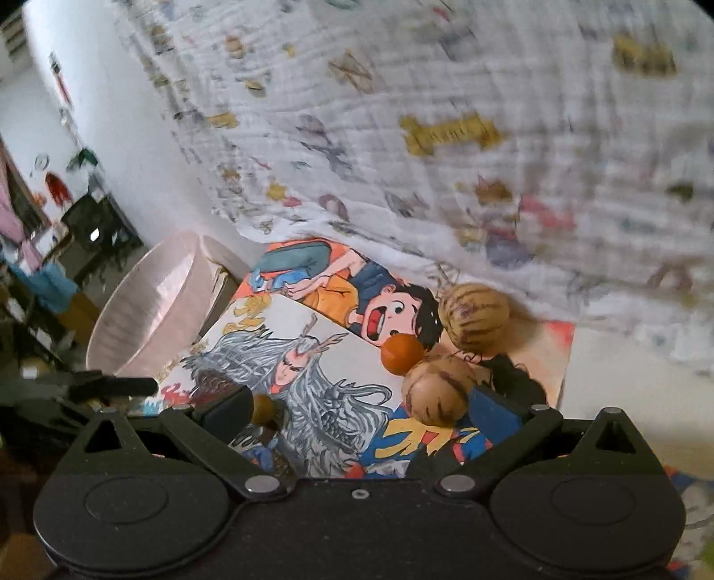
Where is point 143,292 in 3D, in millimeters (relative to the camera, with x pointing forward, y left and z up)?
(1035, 801, 56)

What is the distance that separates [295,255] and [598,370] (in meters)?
0.343

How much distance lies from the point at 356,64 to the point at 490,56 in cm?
9.4

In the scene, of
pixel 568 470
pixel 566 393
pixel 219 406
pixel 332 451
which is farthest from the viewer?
pixel 332 451

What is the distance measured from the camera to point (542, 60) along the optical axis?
118mm

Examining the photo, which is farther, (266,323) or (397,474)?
(266,323)

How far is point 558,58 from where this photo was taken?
0.111 meters

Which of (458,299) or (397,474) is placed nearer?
(397,474)

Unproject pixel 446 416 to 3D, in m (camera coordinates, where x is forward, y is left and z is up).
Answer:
(0.201, -0.055, -0.070)

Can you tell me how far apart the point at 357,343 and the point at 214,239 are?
75.6 cm

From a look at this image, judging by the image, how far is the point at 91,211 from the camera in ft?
8.564

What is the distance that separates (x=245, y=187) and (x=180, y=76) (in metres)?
0.206

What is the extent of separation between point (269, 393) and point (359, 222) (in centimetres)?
18.9

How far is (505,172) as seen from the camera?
18.7cm

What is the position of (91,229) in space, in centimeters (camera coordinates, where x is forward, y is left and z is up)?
(265.6, 291.4, 84.9)

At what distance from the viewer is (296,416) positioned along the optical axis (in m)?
0.267

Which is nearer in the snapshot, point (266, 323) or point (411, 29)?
point (411, 29)

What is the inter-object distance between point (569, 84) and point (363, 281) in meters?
0.260

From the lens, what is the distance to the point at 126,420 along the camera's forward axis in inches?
2.68

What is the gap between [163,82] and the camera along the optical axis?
373mm

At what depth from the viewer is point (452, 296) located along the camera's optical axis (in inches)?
9.53

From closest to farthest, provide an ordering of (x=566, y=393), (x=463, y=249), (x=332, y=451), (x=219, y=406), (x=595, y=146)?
(x=219, y=406), (x=595, y=146), (x=566, y=393), (x=332, y=451), (x=463, y=249)

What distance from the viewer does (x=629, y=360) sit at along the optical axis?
19.2 centimetres
